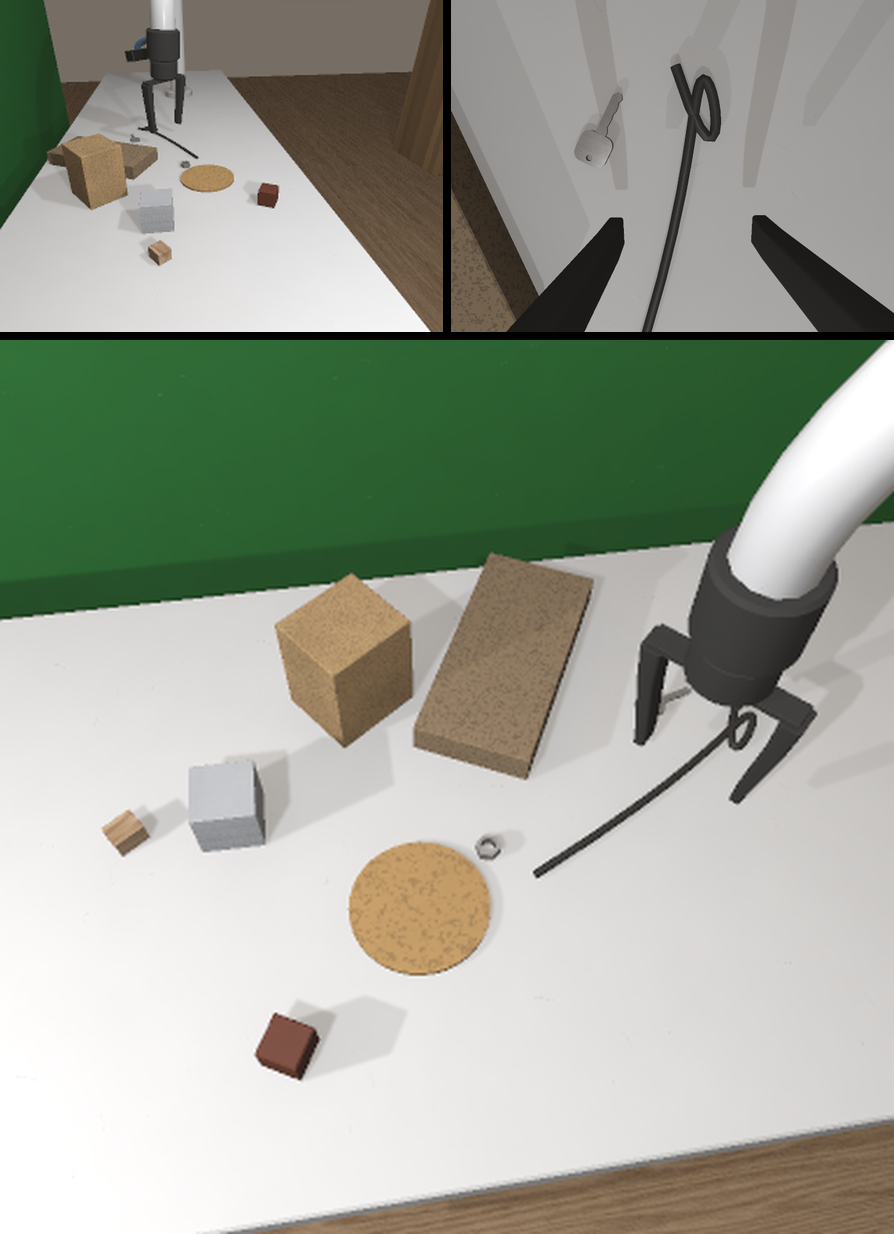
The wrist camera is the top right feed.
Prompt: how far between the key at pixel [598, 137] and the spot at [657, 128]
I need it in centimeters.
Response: About 3.6 cm apart.

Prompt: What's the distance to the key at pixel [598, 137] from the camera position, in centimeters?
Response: Roughly 16.4 cm from the viewpoint.

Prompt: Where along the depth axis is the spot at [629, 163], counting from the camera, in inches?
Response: Close to 6.7 in.

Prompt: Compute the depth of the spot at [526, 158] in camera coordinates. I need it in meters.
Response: The spot at [526, 158] sits about 0.169 m away.

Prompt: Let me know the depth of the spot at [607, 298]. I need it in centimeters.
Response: The spot at [607, 298] sits about 18.4 cm away.

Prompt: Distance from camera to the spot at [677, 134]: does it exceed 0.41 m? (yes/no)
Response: No.

